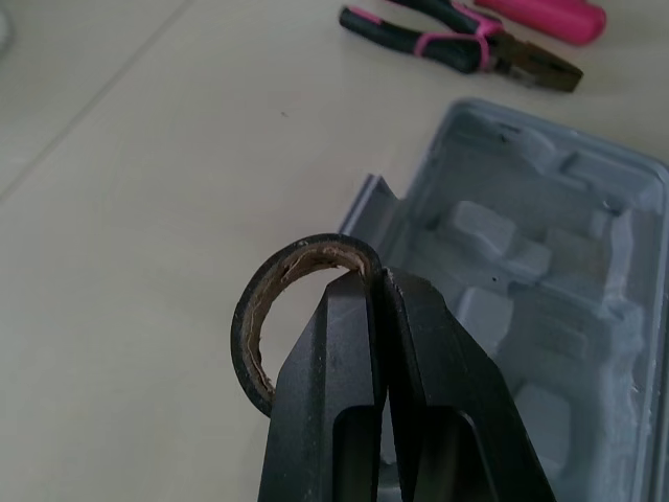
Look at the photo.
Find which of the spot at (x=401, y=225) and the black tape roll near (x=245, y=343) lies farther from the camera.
It's the spot at (x=401, y=225).
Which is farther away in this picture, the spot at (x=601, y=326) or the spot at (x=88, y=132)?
The spot at (x=88, y=132) is farther.
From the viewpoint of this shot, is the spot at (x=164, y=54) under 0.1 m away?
No
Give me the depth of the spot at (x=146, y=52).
That's 0.260 m.
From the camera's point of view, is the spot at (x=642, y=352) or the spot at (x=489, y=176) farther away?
The spot at (x=489, y=176) is farther.
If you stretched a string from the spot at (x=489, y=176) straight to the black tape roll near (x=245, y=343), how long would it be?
About 0.178 m, straight-line.
